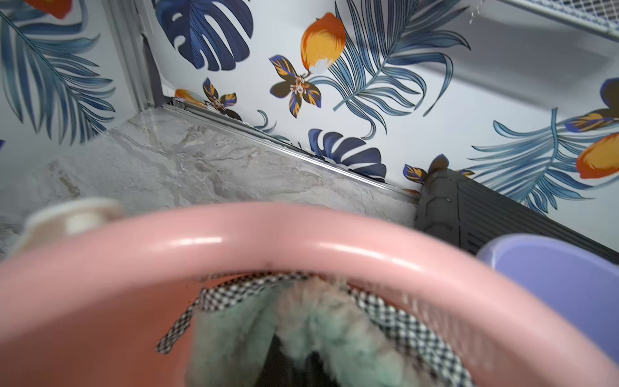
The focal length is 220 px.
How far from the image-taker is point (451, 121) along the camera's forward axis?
39.4cm

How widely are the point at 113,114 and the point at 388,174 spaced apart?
624mm

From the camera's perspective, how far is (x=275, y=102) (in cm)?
47.8

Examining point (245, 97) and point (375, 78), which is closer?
point (375, 78)

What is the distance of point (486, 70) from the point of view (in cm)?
33.3

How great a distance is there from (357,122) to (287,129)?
0.164m

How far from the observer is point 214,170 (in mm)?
406

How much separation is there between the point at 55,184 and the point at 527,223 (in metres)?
0.756

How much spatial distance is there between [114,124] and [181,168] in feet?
0.766

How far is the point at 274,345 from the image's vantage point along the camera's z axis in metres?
0.064

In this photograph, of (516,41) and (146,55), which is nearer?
(516,41)

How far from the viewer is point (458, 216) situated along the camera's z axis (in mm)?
338

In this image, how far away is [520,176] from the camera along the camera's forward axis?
0.420 meters

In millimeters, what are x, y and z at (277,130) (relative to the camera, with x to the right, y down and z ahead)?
(-59, -136, 527)

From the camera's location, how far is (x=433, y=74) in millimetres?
357

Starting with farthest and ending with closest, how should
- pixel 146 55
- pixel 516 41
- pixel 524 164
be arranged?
pixel 146 55
pixel 524 164
pixel 516 41

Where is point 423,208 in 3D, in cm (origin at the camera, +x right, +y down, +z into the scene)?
(21.7, 3.0, 38.3)

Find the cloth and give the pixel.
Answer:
(322, 322)
